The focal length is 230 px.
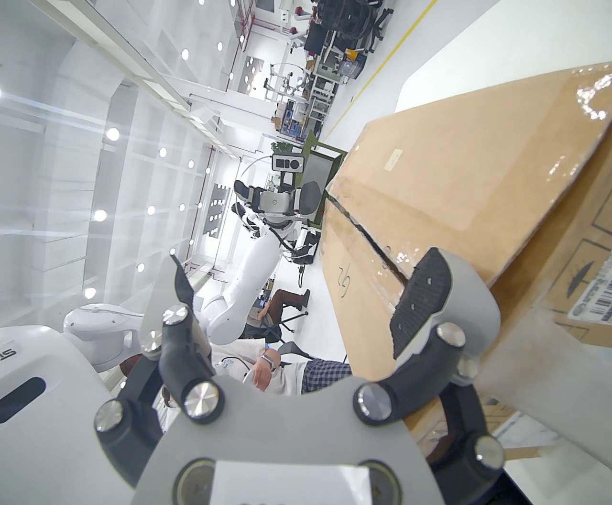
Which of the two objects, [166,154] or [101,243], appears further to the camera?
[166,154]

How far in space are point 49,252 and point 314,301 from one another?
4525mm

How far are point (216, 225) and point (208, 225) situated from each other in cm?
25.2

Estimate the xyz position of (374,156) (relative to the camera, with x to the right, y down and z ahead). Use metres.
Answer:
(0.090, -0.102, 0.265)

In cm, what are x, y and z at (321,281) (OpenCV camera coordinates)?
(29.9, 50.0, 298.2)

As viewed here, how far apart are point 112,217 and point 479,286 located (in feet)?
19.54

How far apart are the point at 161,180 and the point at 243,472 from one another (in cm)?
657.9

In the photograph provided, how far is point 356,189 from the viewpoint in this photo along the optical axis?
28.2 centimetres

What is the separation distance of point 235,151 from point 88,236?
4238 mm

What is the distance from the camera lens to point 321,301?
2807 millimetres

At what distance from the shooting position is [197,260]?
22.227 feet

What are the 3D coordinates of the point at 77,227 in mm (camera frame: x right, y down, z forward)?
(-4024, -296, 4002)

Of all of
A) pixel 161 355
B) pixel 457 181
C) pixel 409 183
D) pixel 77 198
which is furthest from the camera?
pixel 77 198

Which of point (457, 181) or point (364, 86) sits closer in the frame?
point (457, 181)

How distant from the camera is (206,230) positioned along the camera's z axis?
6787 millimetres

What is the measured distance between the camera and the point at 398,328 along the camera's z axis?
0.285 ft

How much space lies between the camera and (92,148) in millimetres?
3908

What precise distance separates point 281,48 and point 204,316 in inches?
293.60

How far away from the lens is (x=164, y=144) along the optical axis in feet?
17.64

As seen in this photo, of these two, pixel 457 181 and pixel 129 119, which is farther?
pixel 129 119

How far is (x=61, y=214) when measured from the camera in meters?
3.72

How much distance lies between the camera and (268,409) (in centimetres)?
5.7

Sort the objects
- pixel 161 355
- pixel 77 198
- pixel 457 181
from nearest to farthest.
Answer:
pixel 161 355
pixel 457 181
pixel 77 198
